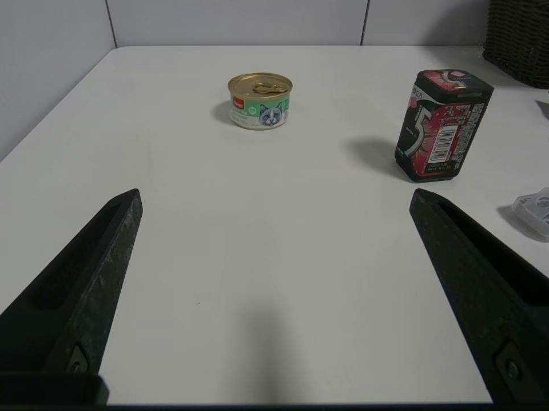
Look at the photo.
1. Figure out whether pixel column 362, row 272 or pixel column 428, row 21 is nearer the camera.
1. pixel column 428, row 21 2. pixel column 362, row 272
2
2. How far from the camera would you say pixel column 318, row 220 is?
1. 11.1 in 2. 20.2 in
1
3. Would pixel column 333, row 281 be more than 6 in from the camera in this shot?
1. Yes 2. No
1
4. I need the actual distance from pixel column 382, row 308 to pixel column 1, row 273, not the on-screen one.
1. 9.7 in 2. 5.0 in 3. 18.9 in
1
5. which is nearer, pixel column 38, row 181 or pixel column 382, row 308
1. pixel column 38, row 181 2. pixel column 382, row 308
2
6. Using depth, how far is pixel column 38, row 181 from pixel column 428, row 21?
1. 23.4 in 2. 10.6 in 3. 51.3 in 4. 112.5 in
1
7. Less than 20 in from the camera: is that where pixel column 1, row 273 is?
1. Yes 2. No
1
8. Distance from pixel column 318, row 220 to pixel column 362, row 272?
1. 4.0 in 2. 2.1 in
2
